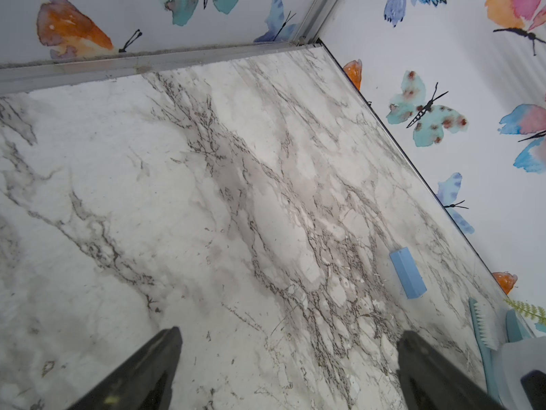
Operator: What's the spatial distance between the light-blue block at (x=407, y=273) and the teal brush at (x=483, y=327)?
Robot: The direct distance between the light-blue block at (x=407, y=273) and the teal brush at (x=483, y=327) works out to 0.185 meters.
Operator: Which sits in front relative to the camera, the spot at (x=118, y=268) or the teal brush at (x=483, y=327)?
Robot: In the depth comparison of the spot at (x=118, y=268) and the teal brush at (x=483, y=327), the closer one is the spot at (x=118, y=268).
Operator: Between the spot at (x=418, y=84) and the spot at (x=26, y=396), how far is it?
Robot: The distance separating the spot at (x=26, y=396) and the spot at (x=418, y=84) is roughly 0.604 meters.
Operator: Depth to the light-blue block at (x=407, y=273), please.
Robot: Measured from the camera, the light-blue block at (x=407, y=273) is 0.300 meters away.
